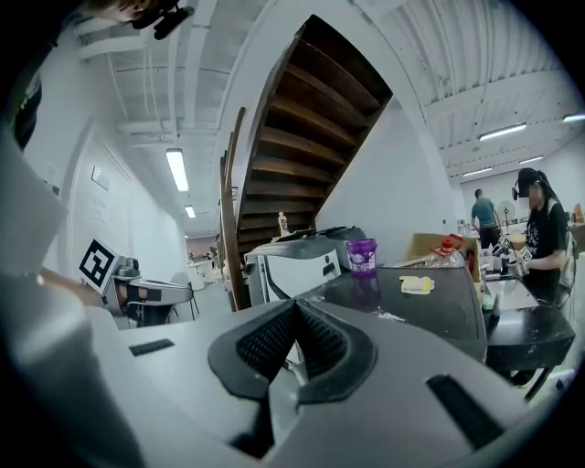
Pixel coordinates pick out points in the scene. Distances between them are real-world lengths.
Operator: How far would I have to move to get from pixel column 368, row 186 to pixel column 324, row 171 in a straight line? Round it. Reply in plain English.
Robot: Pixel column 368, row 186 and pixel column 324, row 171 are 0.6 m apart.
Operator: How far would I have to move to get from pixel column 307, row 164 to pixel column 311, row 222 in a straight line? Round it. Reply in plain English.
Robot: Pixel column 307, row 164 and pixel column 311, row 222 are 1.0 m apart.
Operator: How far would I have to move to get from pixel column 372, row 187 to pixel column 367, row 232 in a straight line? Round it. Reply in plain English.
Robot: Pixel column 372, row 187 and pixel column 367, row 232 are 0.5 m apart.
Operator: Distance from camera to pixel column 311, row 222 minus distance to pixel column 372, row 187: what is it? Round it. Reply in plain English.
Robot: In this image, pixel column 311, row 222 is behind pixel column 372, row 187 by roughly 0.8 m.
Operator: For this image, determine the depth of pixel column 392, row 192. Round it. Reply in plain English.
Robot: The camera depth at pixel column 392, row 192 is 1.3 m.
Operator: Tell me the distance between the camera and pixel column 367, row 232. Round it. Reply in plain English.
Robot: Measured from the camera, pixel column 367, row 232 is 1.6 m away.
Operator: Is pixel column 368, row 186 nearer the camera than pixel column 324, row 171 is? Write 1 for yes and 0 for no.
Robot: 1
Operator: Camera distance of pixel column 307, row 164? Round it. Reply in plain English.
Robot: In camera coordinates, pixel column 307, row 164 has a depth of 1.5 m.
